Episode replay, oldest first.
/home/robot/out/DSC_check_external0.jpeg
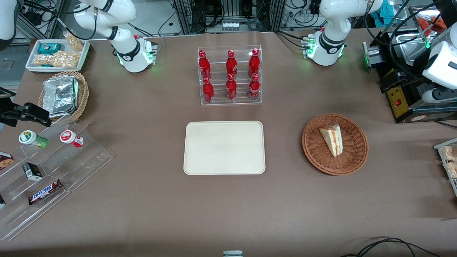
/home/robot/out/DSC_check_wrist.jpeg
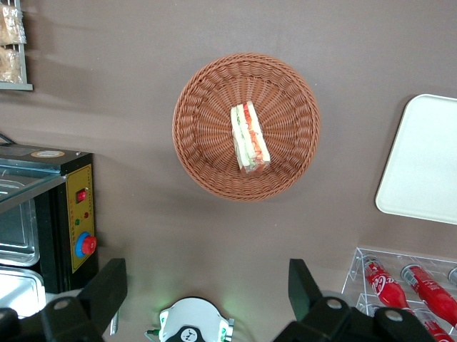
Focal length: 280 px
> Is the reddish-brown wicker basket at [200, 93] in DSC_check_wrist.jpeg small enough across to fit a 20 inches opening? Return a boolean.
True
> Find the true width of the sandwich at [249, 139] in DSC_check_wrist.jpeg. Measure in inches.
That'd be about 2.1 inches.
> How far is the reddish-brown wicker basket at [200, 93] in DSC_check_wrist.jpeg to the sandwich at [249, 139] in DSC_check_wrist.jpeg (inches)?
About 5.9 inches apart.
